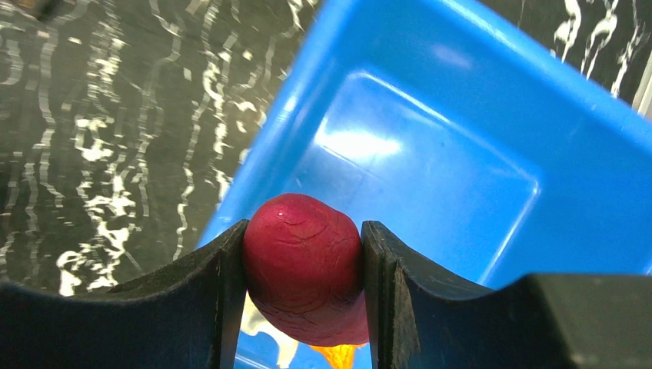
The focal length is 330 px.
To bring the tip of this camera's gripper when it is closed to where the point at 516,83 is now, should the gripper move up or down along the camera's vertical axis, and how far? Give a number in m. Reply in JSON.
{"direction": "up", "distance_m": 0.093}

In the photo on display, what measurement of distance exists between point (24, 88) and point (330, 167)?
0.951ft

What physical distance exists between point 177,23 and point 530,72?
297 millimetres

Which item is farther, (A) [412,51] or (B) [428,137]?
(B) [428,137]

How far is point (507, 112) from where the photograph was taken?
28.0cm

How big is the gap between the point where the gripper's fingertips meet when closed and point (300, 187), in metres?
0.185

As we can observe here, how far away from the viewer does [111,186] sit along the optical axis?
1.045ft

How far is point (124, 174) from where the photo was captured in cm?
31.8

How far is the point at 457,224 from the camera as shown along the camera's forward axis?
352mm

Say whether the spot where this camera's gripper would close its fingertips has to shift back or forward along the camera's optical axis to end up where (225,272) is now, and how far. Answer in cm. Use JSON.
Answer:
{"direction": "back", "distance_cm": 4.4}

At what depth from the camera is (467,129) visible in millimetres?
339

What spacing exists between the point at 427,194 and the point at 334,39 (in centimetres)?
19.8

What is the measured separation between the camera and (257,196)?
229 millimetres

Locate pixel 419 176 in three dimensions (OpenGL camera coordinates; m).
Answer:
(0.096, 0.012, -0.343)

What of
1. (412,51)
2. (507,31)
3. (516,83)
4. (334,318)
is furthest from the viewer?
(412,51)

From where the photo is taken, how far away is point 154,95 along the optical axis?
0.312 meters

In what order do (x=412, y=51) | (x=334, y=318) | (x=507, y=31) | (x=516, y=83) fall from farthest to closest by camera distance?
(x=412, y=51) > (x=516, y=83) > (x=507, y=31) > (x=334, y=318)

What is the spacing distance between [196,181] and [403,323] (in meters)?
0.285

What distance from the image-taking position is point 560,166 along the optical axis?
1.023 ft

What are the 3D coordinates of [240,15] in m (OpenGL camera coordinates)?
(-0.081, 0.161, -0.310)

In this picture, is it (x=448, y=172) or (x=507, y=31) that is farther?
(x=448, y=172)

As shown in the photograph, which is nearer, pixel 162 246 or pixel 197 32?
pixel 197 32

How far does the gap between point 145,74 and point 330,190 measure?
206 mm

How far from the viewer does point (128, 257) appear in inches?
12.93

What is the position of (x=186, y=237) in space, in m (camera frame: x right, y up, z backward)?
(-0.140, -0.049, -0.331)

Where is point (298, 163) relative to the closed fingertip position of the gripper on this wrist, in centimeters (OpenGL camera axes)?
(-1.9, 4.1, -18.0)

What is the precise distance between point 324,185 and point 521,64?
19.2 centimetres
